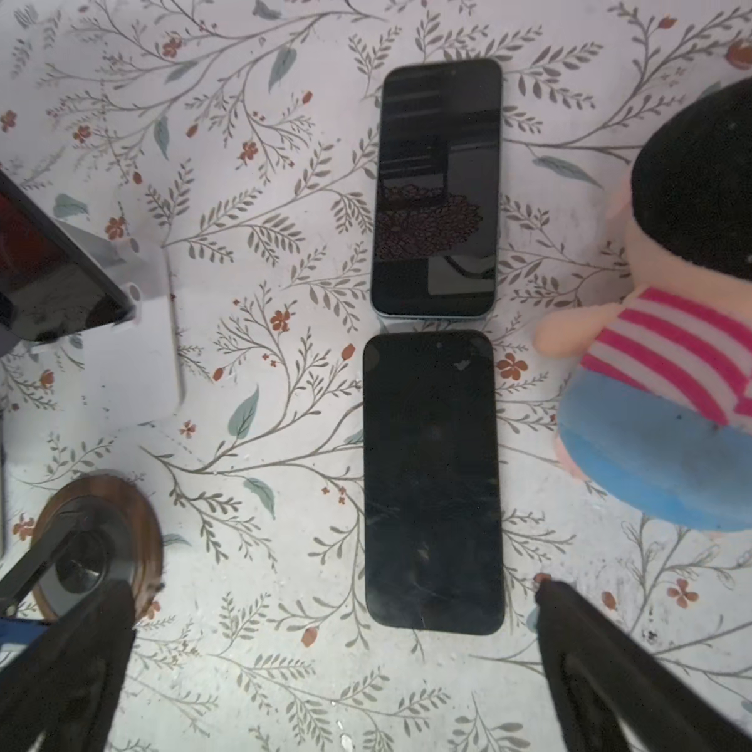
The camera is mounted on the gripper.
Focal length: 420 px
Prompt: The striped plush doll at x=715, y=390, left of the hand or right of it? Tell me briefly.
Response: My answer: right.

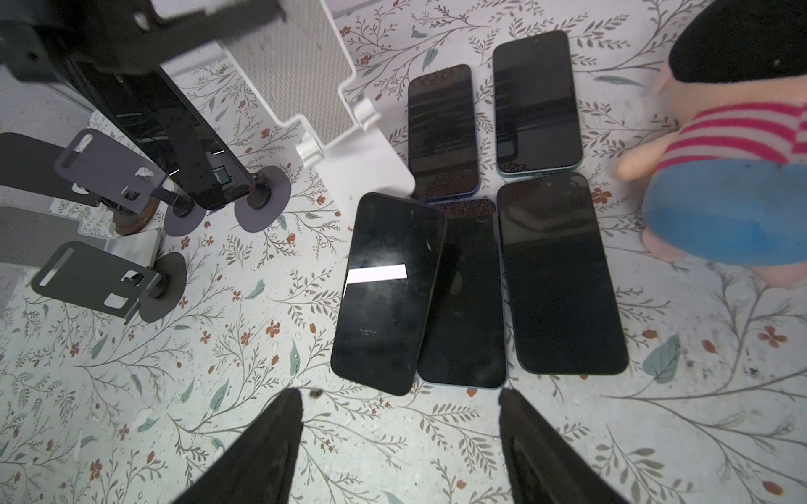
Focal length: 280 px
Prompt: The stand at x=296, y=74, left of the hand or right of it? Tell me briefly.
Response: My answer: left.

